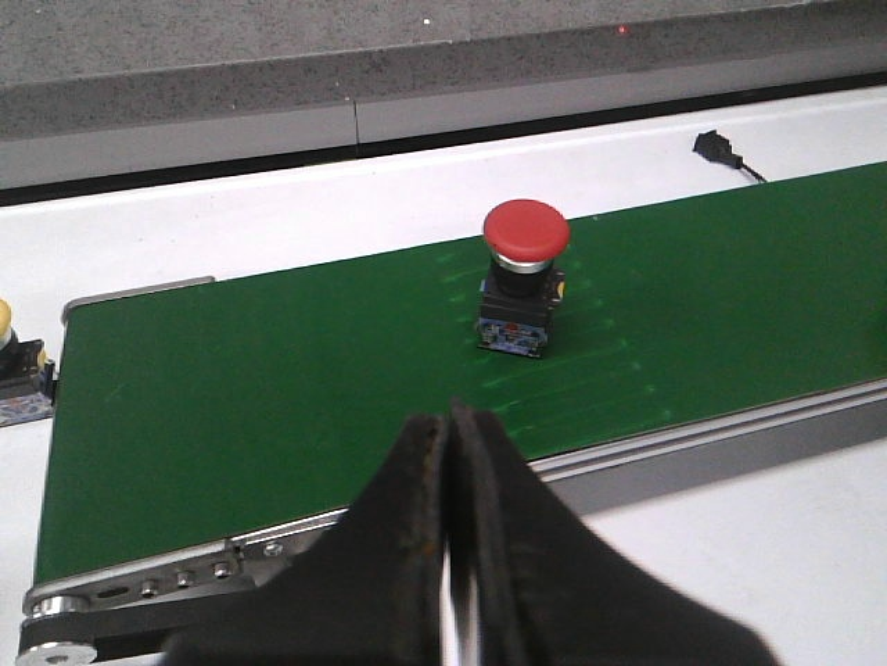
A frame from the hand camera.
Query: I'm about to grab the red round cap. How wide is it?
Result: 36 mm
